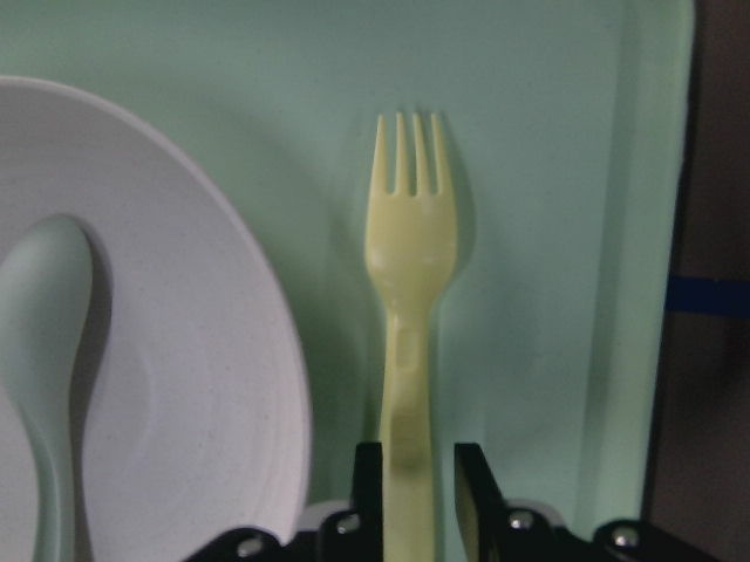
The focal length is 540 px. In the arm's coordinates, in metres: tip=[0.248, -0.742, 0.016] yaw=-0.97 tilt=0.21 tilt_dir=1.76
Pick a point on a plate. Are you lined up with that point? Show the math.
Plate: pixel (191, 409)
Spot straight below the gripper: (418, 478)
Gap right in the image ≈ -0.074 m
Gap up in the image ≈ 0.018 m
Image right, in the arm's axes = (cos(yaw), sin(yaw)) = (cos(-0.97), sin(-0.97)) = (0.565, -0.825)
Image up, in the arm's axes = (-sin(yaw), cos(yaw)) = (0.825, 0.565)
Move = gap right * image right + gap up * image up = -0.074 * (0.565, -0.825) + 0.018 * (0.825, 0.565) = (-0.027, 0.071) m
Target = tip + move = (0.248, -0.742) + (-0.027, 0.071) = (0.221, -0.671) m
Distance to move = sqrt((-0.027)^2 + 0.071^2) = 0.076 m
Lined up (within 0.02 m)? 0.076 >= 0.02, so no
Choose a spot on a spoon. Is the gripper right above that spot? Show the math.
Spoon: pixel (45, 269)
Spot straight below the gripper: (418, 478)
Gap right in the image ≈ -0.113 m
Gap up in the image ≈ 0.064 m
Image right, in the arm's axes = (cos(yaw), sin(yaw)) = (cos(-0.97), sin(-0.97)) = (0.565, -0.825)
Image up, in the arm's axes = (-sin(yaw), cos(yaw)) = (0.825, 0.565)
Move = gap right * image right + gap up * image up = -0.113 * (0.565, -0.825) + 0.064 * (0.825, 0.565) = (-0.011, 0.129) m
Target = tip + move = (0.248, -0.742) + (-0.011, 0.129) = (0.237, -0.613) m
Distance to move = sqrt((-0.011)^2 + 0.129^2) = 0.129 m
Lined up (within 0.02 m)? 0.129 >= 0.02, so no
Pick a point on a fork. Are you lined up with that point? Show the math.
Fork: pixel (410, 231)
Spot straight below the gripper: (418, 478)
Gap right in the image ≈ 0.000 m
Gap up in the image ≈ 0.073 m
Image right, in the arm's axes = (cos(yaw), sin(yaw)) = (cos(-0.97), sin(-0.97)) = (0.565, -0.825)
Image up, in the arm's axes = (-sin(yaw), cos(yaw)) = (0.825, 0.565)
Move = gap right * image right + gap up * image up = 0.000 * (0.565, -0.825) + 0.073 * (0.825, 0.565) = (0.060, 0.041) m
Target = tip + move = (0.248, -0.742) + (0.060, 0.041) = (0.308, -0.701) m
Distance to move = sqrt(0.060^2 + 0.041^2) = 0.073 m
Lined up (within 0.02 m)? 0.073 >= 0.02, so no
